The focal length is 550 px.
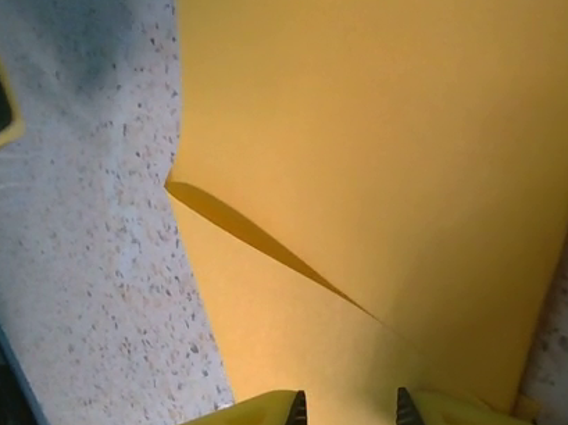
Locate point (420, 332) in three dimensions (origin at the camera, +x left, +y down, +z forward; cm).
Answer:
(-2.2, 2.0, 8.7)

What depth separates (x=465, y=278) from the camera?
78 millimetres

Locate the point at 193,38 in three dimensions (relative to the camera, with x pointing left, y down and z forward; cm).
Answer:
(2.1, -4.1, 13.2)

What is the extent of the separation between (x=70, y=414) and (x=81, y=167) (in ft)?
0.435

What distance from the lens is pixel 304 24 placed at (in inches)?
3.87

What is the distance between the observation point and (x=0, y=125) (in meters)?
0.154

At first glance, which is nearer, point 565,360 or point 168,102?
point 565,360

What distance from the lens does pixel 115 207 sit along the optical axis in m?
0.203

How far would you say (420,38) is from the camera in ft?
0.257

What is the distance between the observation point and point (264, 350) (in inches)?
4.78

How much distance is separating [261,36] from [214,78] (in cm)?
1.9

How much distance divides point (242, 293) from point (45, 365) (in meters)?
0.231

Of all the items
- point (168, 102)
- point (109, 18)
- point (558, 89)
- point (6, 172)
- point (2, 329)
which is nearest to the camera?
point (558, 89)

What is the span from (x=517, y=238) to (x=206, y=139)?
78 mm

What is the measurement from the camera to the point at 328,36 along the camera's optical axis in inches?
3.69

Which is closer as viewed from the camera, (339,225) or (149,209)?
(339,225)

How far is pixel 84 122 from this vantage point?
0.222 metres

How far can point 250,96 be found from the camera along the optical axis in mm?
114

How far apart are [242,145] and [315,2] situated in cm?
3.5

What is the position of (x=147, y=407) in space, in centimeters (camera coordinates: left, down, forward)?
(4.8, 7.0, 19.9)

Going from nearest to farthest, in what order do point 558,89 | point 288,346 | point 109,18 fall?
point 558,89, point 288,346, point 109,18

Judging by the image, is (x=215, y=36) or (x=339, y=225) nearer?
(x=339, y=225)
